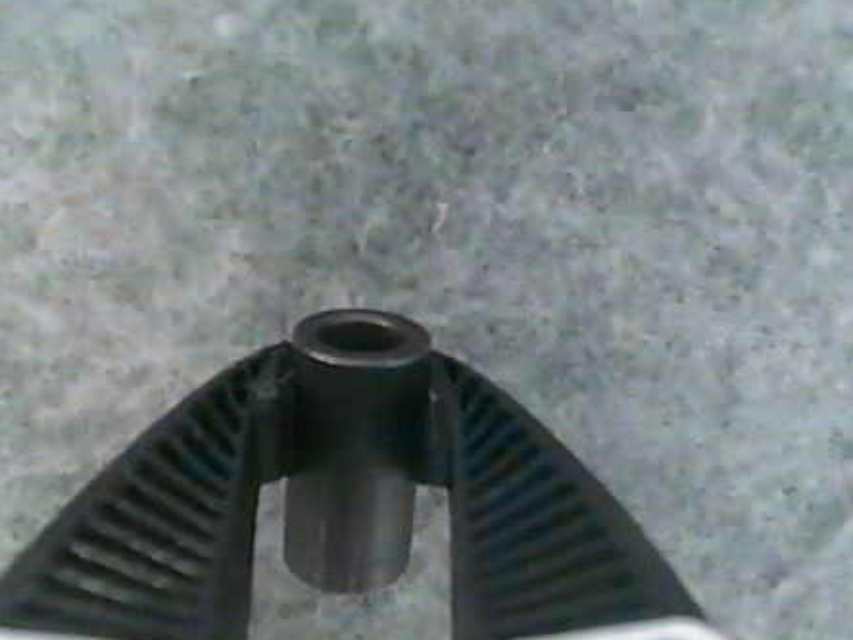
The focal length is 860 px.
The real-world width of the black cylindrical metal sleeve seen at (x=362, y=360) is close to 1.7 cm.
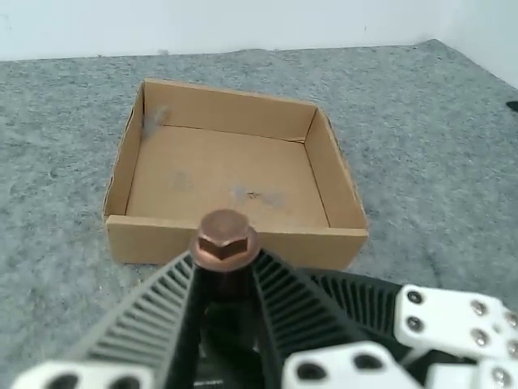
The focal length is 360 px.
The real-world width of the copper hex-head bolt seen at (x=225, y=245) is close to 2.0 cm.
